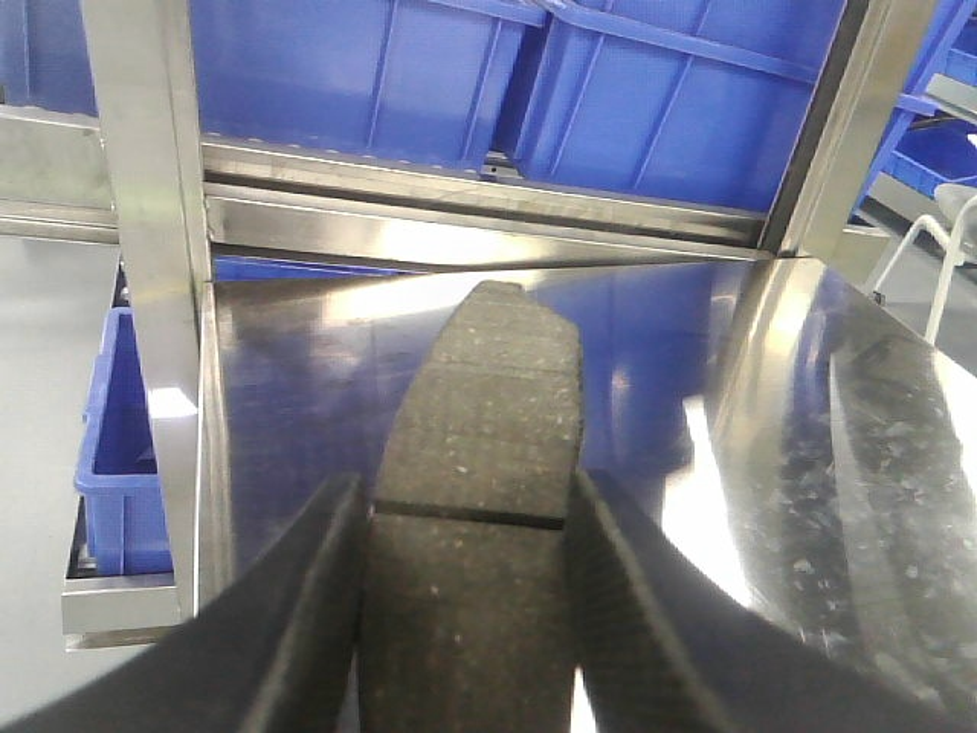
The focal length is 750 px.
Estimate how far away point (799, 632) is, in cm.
39.2
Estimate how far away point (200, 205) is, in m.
0.586
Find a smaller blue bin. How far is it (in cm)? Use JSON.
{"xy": [116, 480], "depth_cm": 80.6}
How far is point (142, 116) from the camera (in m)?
0.536
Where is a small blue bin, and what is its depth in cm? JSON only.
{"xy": [680, 98], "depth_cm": 75.9}
